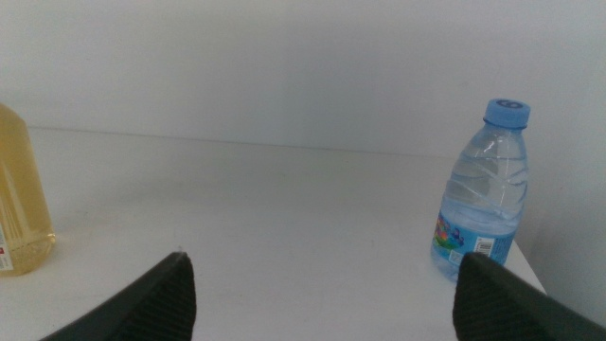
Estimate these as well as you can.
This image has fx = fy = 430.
### How far must I translate sideways so my jaws align with the bottle at column 485, row 192, in inches? Just the number. Positive means right.
5.7

### remaining end effector advance to the bottle at column 485, row 192, in inches? Just the number.
9.0

